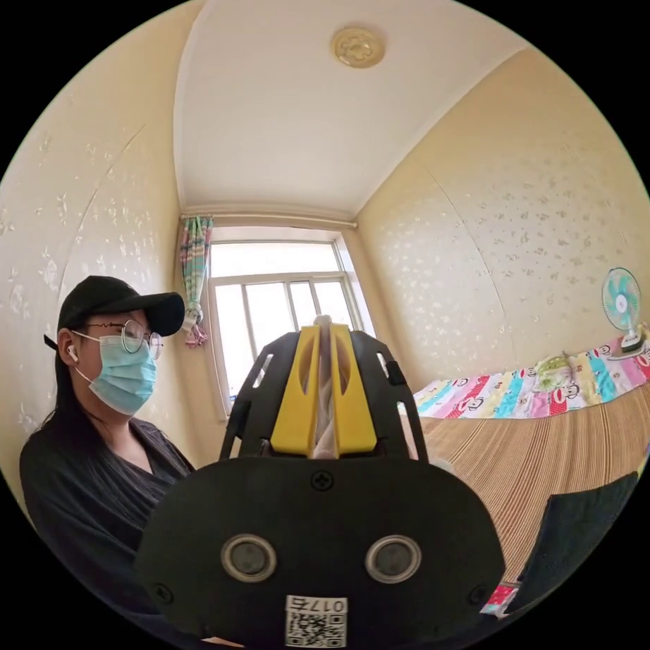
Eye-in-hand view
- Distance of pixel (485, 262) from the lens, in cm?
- Somewhere near 147.4 cm.
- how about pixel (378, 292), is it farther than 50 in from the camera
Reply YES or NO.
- YES.
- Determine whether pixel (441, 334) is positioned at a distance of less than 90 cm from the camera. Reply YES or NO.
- NO.
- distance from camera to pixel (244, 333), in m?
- Pixel (244, 333) sits about 2.123 m away.
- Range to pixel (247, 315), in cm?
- It's roughly 218.5 cm from the lens.
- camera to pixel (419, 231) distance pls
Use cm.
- Pixel (419, 231) sits about 205.9 cm away.
